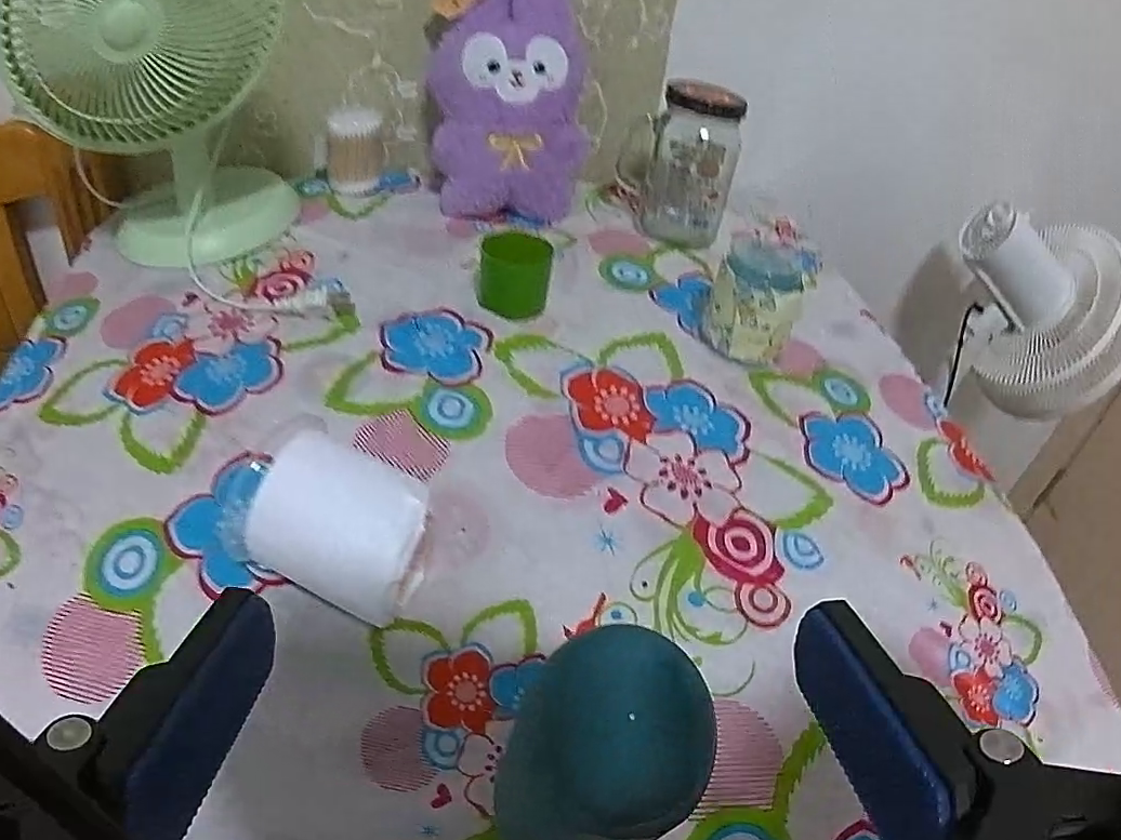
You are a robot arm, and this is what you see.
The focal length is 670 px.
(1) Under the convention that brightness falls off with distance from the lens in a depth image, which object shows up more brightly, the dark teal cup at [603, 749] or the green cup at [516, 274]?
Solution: the dark teal cup
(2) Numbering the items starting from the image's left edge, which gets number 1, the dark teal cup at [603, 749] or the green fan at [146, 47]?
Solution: the green fan
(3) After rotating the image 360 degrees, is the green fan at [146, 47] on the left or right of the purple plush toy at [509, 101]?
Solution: left
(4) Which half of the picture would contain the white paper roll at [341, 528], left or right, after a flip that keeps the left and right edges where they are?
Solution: left
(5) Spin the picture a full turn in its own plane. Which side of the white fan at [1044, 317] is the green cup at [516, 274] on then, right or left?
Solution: left
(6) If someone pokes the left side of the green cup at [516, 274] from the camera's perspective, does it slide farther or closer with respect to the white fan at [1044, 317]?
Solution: closer
